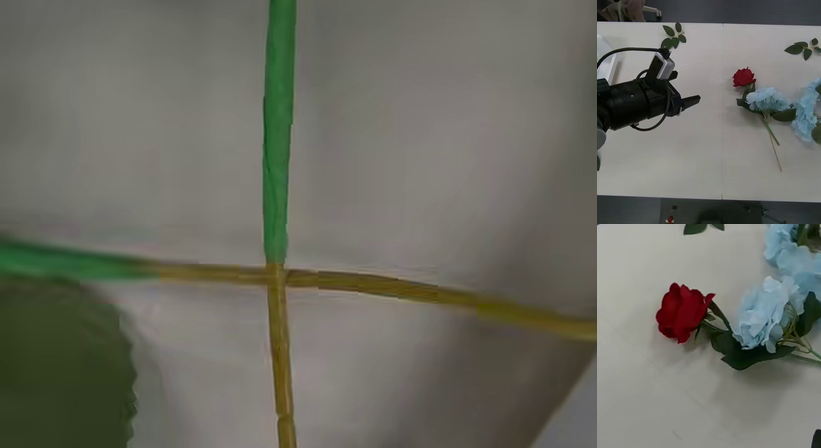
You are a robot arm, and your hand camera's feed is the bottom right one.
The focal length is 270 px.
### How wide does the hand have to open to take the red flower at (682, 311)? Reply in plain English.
The red flower at (682, 311) has a width of 2.5 in.

